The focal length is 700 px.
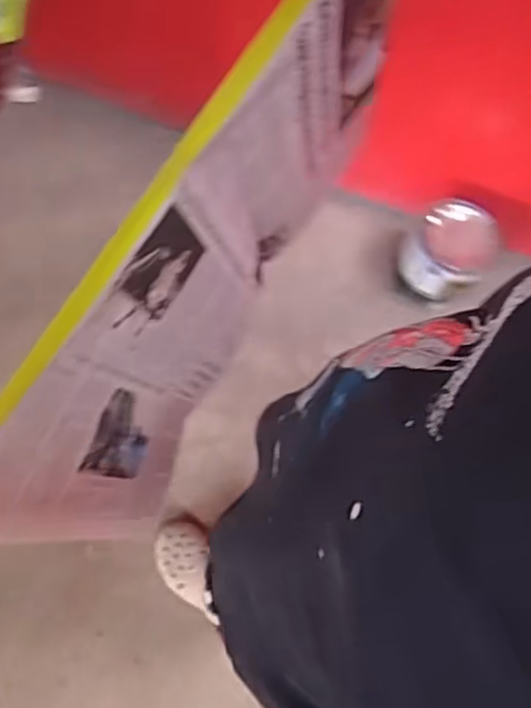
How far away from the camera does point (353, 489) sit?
31.4 cm

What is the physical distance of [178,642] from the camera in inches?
51.69

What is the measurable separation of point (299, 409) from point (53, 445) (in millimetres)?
163

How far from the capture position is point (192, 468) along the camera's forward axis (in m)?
1.396

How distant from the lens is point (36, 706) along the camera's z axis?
1.238m

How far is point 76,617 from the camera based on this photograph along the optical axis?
1.293 m

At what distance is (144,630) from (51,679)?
17.9 cm

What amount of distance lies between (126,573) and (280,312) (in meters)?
0.601

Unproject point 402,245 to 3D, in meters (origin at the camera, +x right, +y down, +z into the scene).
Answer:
(0.298, -0.247, 1.586)

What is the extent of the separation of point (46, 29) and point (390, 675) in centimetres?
134.0

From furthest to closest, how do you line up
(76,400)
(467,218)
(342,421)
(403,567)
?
1. (467,218)
2. (76,400)
3. (342,421)
4. (403,567)

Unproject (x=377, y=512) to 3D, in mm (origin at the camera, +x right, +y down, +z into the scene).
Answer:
(42, 60, 287)

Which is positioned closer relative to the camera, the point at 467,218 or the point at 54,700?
the point at 54,700

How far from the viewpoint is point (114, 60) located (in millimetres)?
1418

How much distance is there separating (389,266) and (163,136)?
626 mm

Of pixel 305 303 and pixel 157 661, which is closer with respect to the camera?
pixel 157 661

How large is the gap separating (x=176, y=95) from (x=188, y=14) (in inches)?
10.40

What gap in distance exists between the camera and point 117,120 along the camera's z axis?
160.5 centimetres

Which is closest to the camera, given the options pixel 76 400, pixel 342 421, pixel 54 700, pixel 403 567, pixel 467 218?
pixel 403 567

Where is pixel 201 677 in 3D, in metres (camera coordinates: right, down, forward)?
(-0.120, 0.565, 1.295)

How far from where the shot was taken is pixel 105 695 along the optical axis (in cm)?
126.8

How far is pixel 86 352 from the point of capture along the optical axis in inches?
16.57

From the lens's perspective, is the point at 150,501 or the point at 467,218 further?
the point at 467,218
